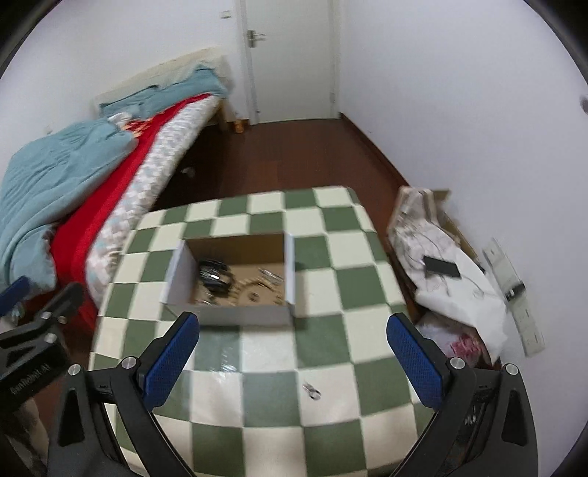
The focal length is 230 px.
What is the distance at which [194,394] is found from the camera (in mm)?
242

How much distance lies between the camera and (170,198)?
50.60 inches

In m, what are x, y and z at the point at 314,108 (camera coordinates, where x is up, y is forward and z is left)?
(1.428, 1.960, -0.223)

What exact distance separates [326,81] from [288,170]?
1220 millimetres

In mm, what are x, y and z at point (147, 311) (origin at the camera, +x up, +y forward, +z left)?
(-108, 326, 252)

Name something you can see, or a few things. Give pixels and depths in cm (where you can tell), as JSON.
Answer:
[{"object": "open cardboard box", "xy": [176, 273], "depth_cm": 30.4}, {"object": "gold beaded bracelet", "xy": [254, 293]}, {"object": "dark phone", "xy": [441, 266], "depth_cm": 62.3}]

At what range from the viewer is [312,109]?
6.479 feet

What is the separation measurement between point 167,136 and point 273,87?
55.74 inches

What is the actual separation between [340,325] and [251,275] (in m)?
0.16

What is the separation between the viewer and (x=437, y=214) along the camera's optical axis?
0.77 m

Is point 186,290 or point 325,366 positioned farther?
point 186,290

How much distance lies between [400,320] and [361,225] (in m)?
0.36

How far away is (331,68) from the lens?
161.8cm

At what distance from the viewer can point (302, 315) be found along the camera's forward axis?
1.052 feet

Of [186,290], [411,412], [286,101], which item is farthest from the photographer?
[286,101]

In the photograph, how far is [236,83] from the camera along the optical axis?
1659mm

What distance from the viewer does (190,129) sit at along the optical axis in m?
0.98

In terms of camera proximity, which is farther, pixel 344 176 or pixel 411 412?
pixel 344 176
